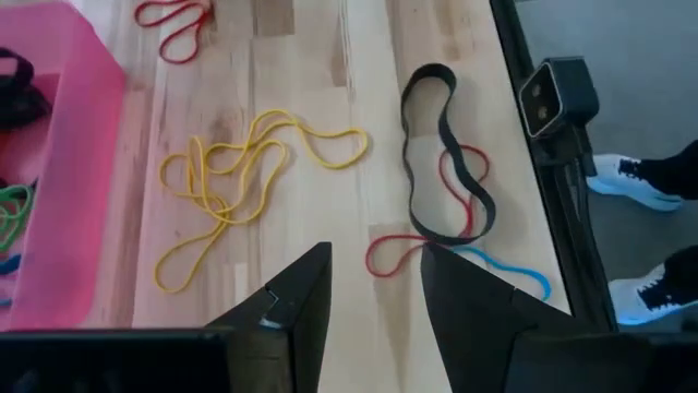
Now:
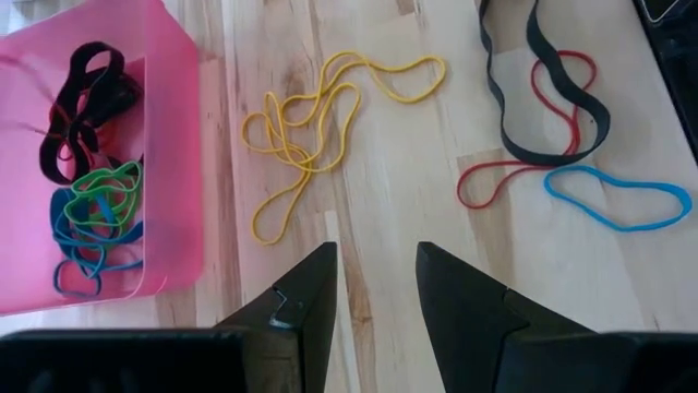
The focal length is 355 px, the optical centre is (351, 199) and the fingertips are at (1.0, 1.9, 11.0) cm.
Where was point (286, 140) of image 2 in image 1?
[206, 187]
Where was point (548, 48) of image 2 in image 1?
[453, 140]
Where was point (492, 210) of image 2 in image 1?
[395, 280]
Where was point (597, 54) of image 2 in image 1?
[490, 152]
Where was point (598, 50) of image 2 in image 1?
[491, 149]
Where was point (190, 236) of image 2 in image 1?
[80, 274]
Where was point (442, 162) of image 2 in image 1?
[355, 228]
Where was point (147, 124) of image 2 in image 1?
[49, 146]
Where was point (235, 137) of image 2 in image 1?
[151, 174]
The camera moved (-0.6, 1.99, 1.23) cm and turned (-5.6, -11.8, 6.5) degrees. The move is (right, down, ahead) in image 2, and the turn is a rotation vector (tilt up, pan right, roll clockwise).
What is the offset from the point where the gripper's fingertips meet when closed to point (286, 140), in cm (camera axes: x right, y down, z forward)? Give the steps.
In image 1: (206, 187)
Lens distortion: small
With the camera's turn undone = (206, 187) rotated by (5.6, 11.8, -6.5) degrees = (283, 165)
Parallax in y = 165 - 140 = 25 px
Pixels from centre = 165 - 199 = -34 px
Depth = (focal length * move down - pixels from centre * move ahead) / parallax = (355 * 1.99 - (-34) * 1.23) / 25 = (706.45 - (-41.82)) / 25 = 748.27 / 25 = 29.9 cm
Right of the camera ~ -5.4 cm
Down from the camera ~ -5.1 cm
Offset = (right, down, depth) - fingertips = (-5.4, -5.1, 29.9) - (1.0, 1.9, 11.0) = (-6.4, -7.0, 18.9) cm
Would closing now pinch that exact spot? no
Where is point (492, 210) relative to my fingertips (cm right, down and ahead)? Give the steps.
In image 1: (395, 280)
Lens distortion: small
With the camera's turn undone = (395, 280) rotated by (5.6, 11.8, -6.5) degrees = (478, 237)
Parallax in y = 237 - 210 = 27 px
Pixels from centre = 237 - 199 = 38 px
Depth = (focal length * move down - pixels from centre * move ahead) / parallax = (355 * 1.99 - 38 * 1.23) / 27 = (706.45 - 46.74) / 27 = 659.71 / 27 = 24.4 cm
Right of the camera = (x - centre x) * depth / focal length = (492 - 351) * 24.4 / 355 = 9.7 cm
Down from the camera = (y - centre y) * depth / focal length = (210 - 199) * 24.4 / 355 = 0.8 cm
Offset = (right, down, depth) - fingertips = (9.7, 0.8, 24.4) - (1.0, 1.9, 11.0) = (8.7, -1.1, 13.4) cm
Would closing now pinch that exact spot? no
